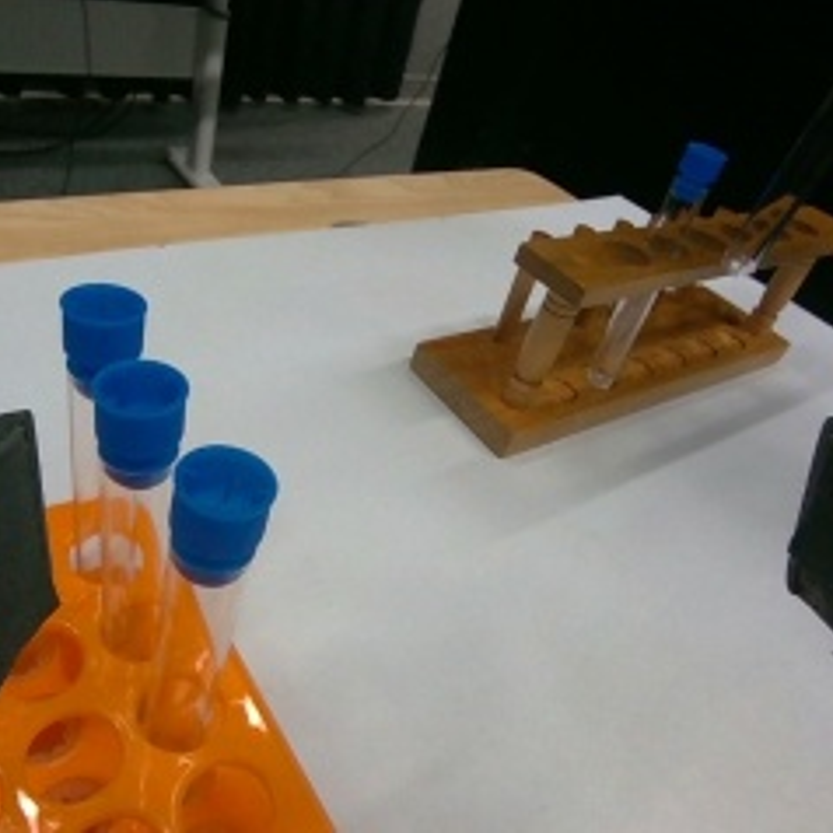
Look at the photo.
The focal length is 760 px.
### Would the blue cap at 225,491 need a longer hook than the blue-capped test tube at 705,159 to pull it in to the camera?
no

### If a waterline drawn on the image rose steadily from its bottom edge, which of the blue cap at 225,491 or the blue-capped test tube would it reach last?
the blue-capped test tube

### A gripper starting at the camera moves straight at a fixed speed. Which of the blue-capped test tube or the blue cap at 225,491 takes less time to reach?
the blue cap

### Tearing strips off a print of this image starting at its bottom, which of the blue cap at 225,491 or the blue-capped test tube is torn away first?
the blue cap

### From the camera's viewpoint, should the blue cap at 225,491 be moved left or right to close the sideways gap to the blue-capped test tube?
right

### Would a left-to-right scan of this photo reach the blue-capped test tube before the blue cap at 225,491?
no

